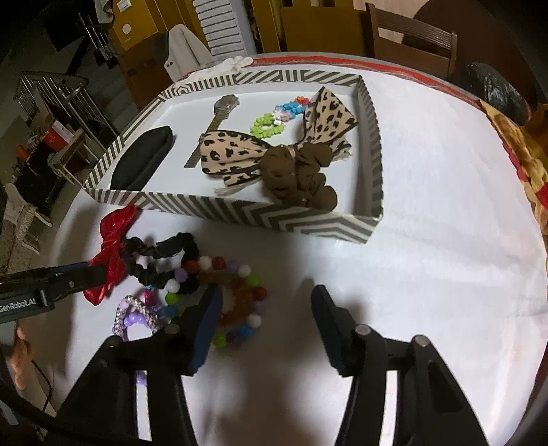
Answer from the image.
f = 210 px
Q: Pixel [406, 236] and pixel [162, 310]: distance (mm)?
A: 189 mm
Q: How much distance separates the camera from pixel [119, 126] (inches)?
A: 65.0 in
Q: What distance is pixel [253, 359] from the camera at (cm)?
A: 11.8 cm
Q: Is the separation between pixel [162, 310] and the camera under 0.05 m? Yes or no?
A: no
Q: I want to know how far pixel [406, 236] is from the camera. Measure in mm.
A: 134 mm
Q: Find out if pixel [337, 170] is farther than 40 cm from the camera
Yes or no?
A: no
